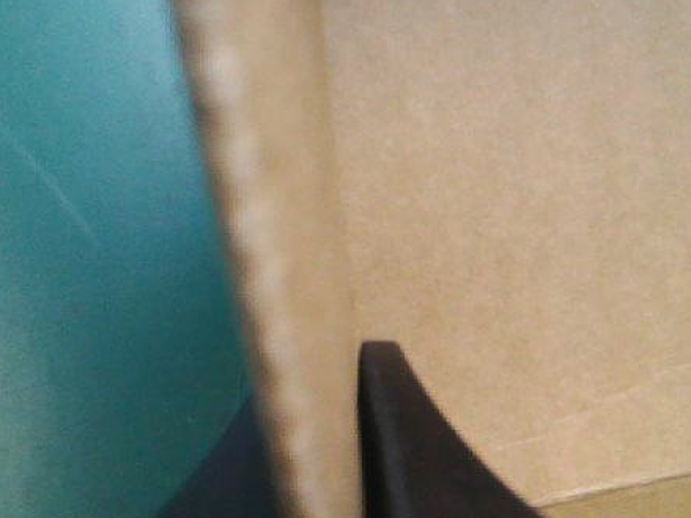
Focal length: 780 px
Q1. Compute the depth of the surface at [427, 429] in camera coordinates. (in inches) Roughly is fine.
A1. Approx. 4 in.

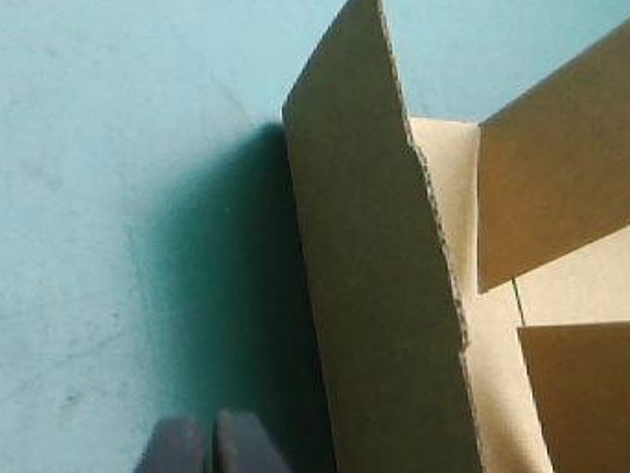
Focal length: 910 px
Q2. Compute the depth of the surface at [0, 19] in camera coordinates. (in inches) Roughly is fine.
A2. Approx. 13 in.

